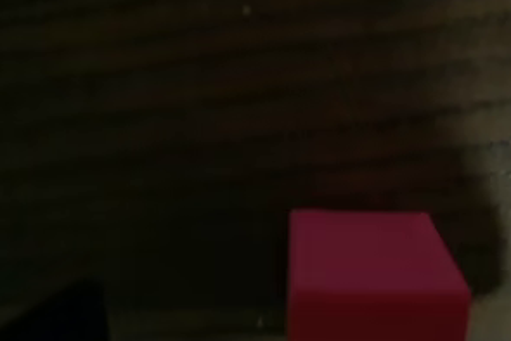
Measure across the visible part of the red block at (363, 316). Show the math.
True size ≈ 2.5 cm
Endpoints: (287, 314), (466, 319)
Apparent size = √((466 − 287)² + (319 − 314)²) = 179 px
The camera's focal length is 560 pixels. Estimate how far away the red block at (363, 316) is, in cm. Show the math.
Distance from the camera = focal length × true size / apparent size = 560 × 2.5 / 179 = 7.8 cm
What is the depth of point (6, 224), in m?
0.104
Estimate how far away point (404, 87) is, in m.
0.101
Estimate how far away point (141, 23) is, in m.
0.096
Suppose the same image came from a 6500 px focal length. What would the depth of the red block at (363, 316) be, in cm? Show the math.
Distance from the camera = focal length × true size / apparent size = 6500 × 2.5 / 179 = 90.8 cm
